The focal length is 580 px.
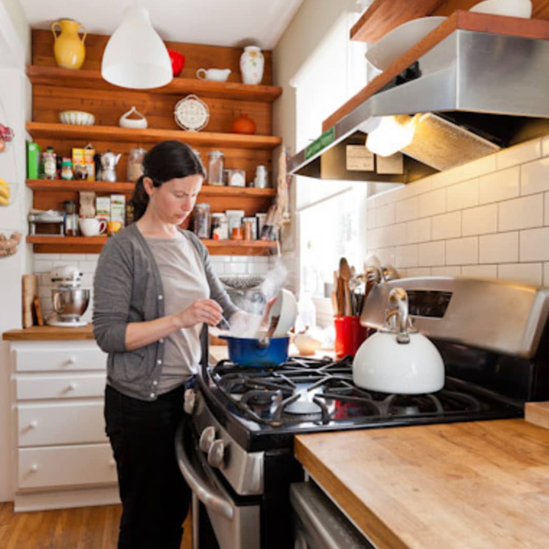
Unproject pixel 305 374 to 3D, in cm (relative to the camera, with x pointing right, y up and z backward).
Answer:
(8, -27, -156)

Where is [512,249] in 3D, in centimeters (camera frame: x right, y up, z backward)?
(57, 6, -140)

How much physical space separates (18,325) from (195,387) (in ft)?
6.24

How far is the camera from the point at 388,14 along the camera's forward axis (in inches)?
68.6

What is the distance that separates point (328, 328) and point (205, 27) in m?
2.01

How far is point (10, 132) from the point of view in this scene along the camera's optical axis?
3008 millimetres

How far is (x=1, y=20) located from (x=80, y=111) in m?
0.82

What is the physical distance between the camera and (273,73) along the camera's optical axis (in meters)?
3.82

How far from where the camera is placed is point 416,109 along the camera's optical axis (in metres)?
1.18

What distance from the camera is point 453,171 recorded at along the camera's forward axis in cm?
166

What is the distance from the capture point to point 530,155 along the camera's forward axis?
1342mm

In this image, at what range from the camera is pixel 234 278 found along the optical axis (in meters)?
3.62

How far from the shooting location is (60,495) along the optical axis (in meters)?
2.91

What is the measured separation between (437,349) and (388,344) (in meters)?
0.26

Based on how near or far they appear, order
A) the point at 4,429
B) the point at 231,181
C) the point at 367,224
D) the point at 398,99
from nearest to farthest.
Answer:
1. the point at 398,99
2. the point at 367,224
3. the point at 4,429
4. the point at 231,181

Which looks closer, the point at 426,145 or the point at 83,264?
the point at 426,145

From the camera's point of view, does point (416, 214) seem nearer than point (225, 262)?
Yes

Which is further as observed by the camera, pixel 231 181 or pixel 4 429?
pixel 231 181

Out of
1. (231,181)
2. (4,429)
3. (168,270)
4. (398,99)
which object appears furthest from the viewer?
(231,181)

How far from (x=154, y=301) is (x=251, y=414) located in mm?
600

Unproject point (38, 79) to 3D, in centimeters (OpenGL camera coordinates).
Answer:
(-137, 112, -342)

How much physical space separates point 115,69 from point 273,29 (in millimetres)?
1510

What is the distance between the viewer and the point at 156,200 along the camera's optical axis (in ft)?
5.37
